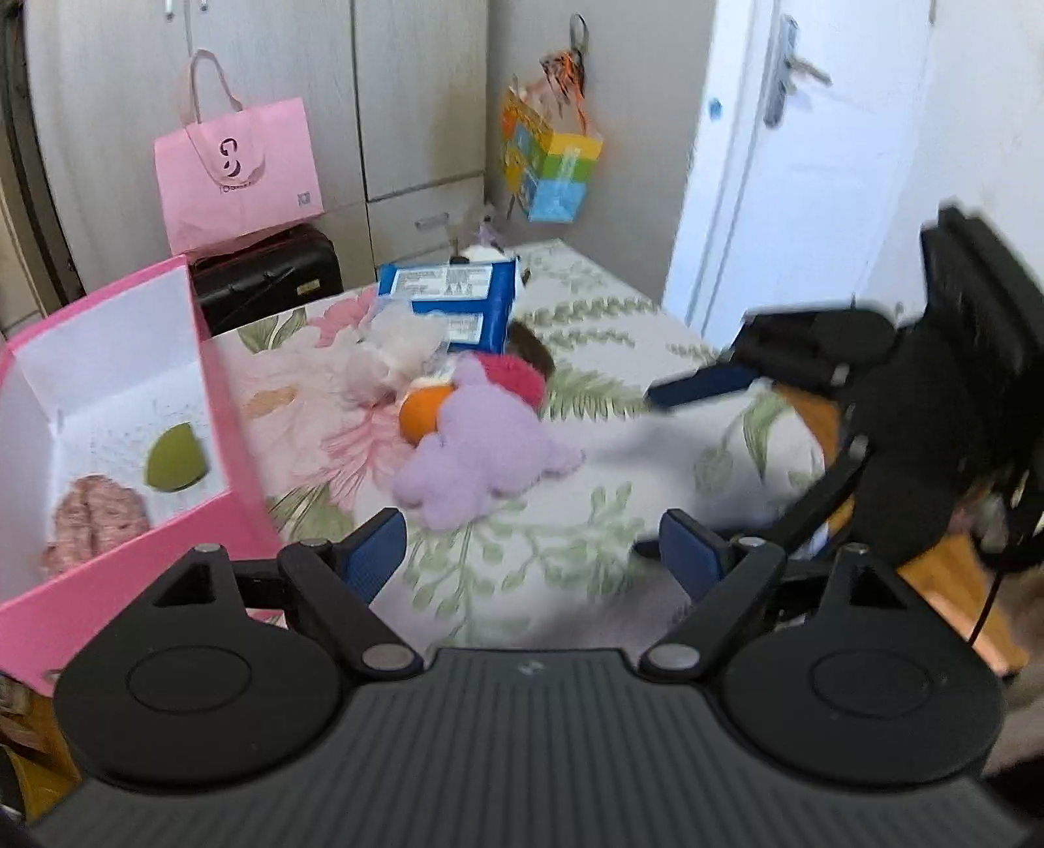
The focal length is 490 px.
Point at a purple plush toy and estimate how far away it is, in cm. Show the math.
Pixel: (491, 445)
Endpoints: (424, 522), (526, 404)
Size in the image = √((526 - 424)² + (522 - 404)²) = 156 px
Actual size ≈ 10.0 cm
Distance = focal length · actual size / size in the image = 490 · 10.0 / 156 = 31.4 cm
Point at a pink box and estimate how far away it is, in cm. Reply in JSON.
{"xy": [121, 366], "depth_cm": 32.7}
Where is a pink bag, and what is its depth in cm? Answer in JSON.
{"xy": [237, 178], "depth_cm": 71.6}
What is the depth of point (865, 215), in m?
1.02
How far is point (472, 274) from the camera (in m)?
0.38
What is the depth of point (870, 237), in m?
1.10
